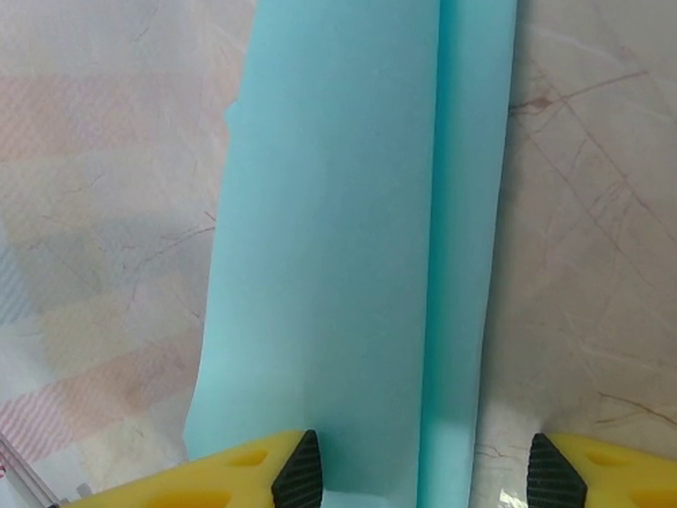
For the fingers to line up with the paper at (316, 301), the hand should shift 1.9 centimetres to the left.
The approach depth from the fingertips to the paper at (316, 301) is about 0.9 centimetres.
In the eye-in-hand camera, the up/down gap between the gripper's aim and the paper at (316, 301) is 2.6 centimetres up.
